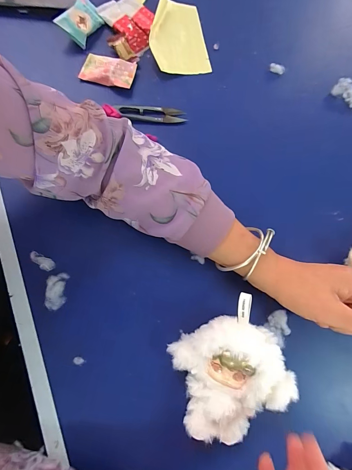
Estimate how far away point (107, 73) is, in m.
0.379
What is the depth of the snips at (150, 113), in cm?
38.7
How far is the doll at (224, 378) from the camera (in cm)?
28.7
